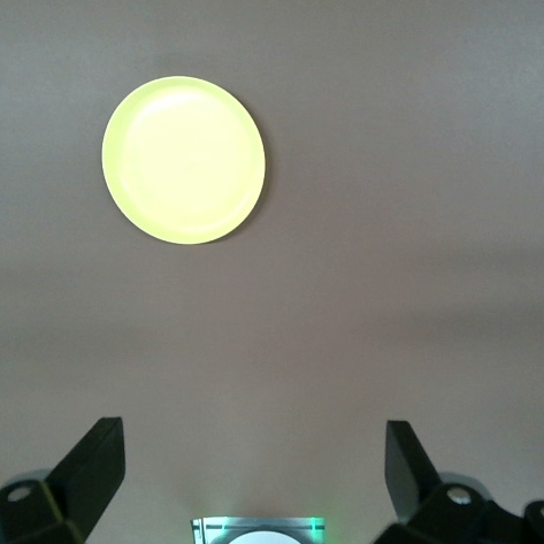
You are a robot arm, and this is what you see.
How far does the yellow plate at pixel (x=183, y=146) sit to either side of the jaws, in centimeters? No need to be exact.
left 11
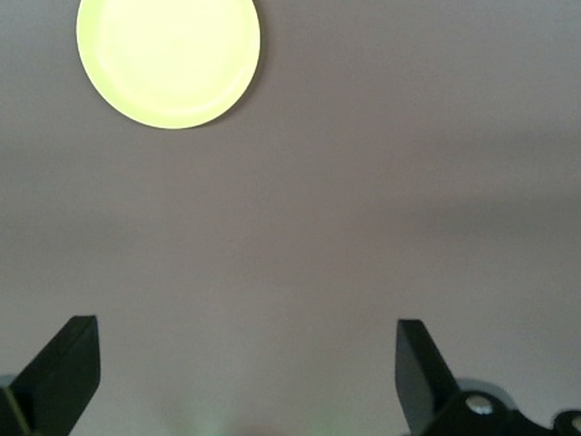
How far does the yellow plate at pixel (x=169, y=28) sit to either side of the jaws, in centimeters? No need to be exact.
left 11
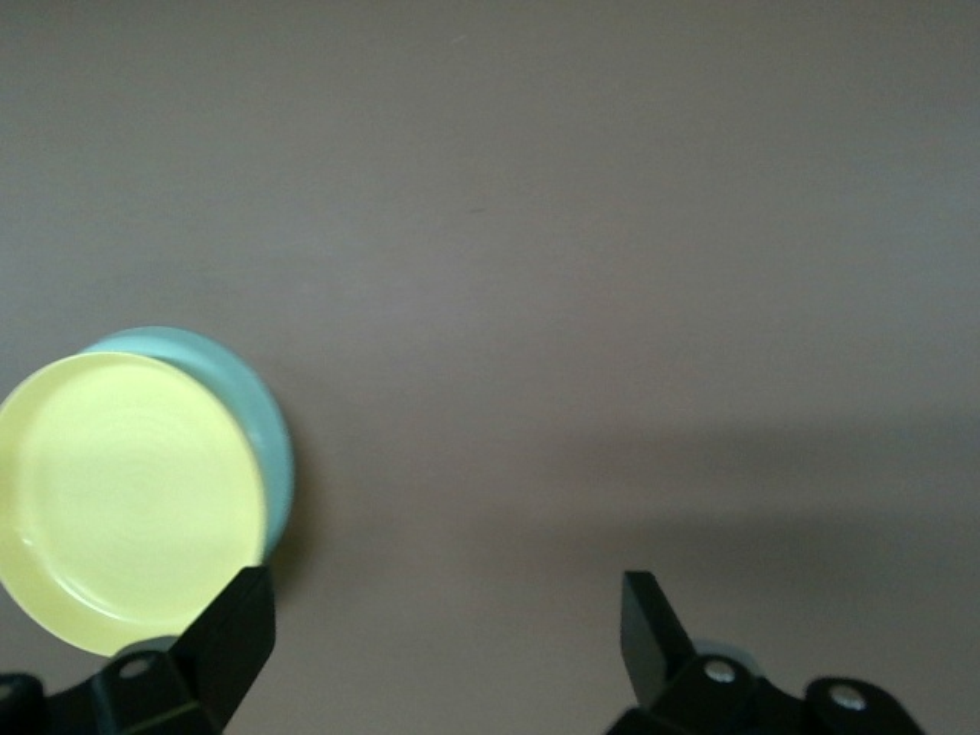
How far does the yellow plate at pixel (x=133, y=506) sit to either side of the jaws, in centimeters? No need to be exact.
left 21
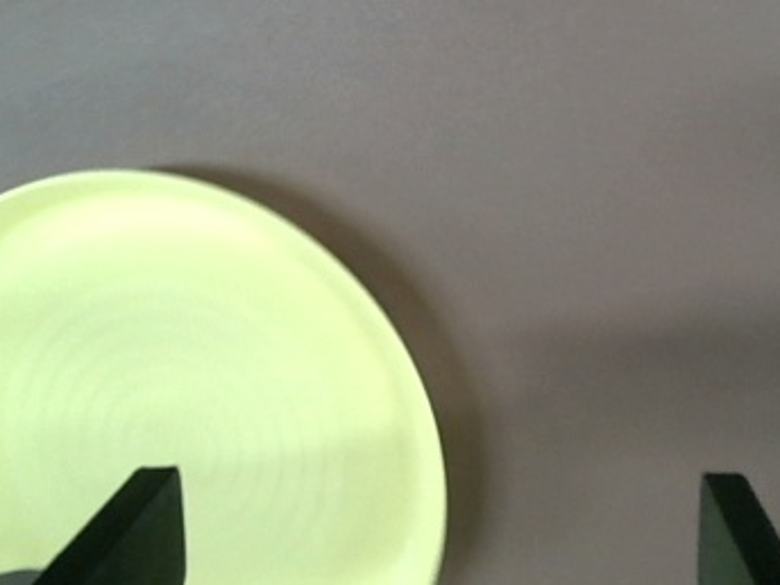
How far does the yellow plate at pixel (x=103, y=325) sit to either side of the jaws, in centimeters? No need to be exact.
left 11
